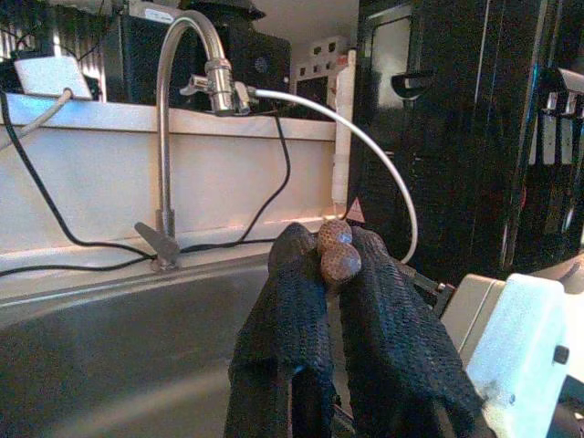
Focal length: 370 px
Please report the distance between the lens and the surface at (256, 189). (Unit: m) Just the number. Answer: 0.675
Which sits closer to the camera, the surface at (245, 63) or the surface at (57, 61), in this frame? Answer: surface at (57, 61)
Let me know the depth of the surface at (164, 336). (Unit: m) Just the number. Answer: 0.508
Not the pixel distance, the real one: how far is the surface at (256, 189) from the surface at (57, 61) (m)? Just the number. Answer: 0.349
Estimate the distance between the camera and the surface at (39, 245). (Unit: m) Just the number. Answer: 0.485
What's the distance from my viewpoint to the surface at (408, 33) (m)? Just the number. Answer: 0.518
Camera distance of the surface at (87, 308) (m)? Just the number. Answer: 0.440
